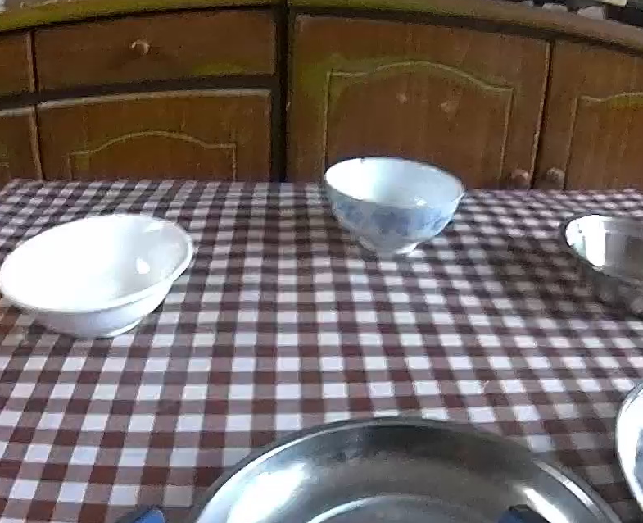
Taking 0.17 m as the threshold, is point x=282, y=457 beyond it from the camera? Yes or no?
Yes.

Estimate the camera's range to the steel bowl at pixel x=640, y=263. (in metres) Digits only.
0.560

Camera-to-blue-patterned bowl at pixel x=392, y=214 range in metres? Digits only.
0.522

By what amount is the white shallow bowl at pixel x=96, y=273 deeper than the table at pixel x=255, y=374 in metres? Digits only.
0.078

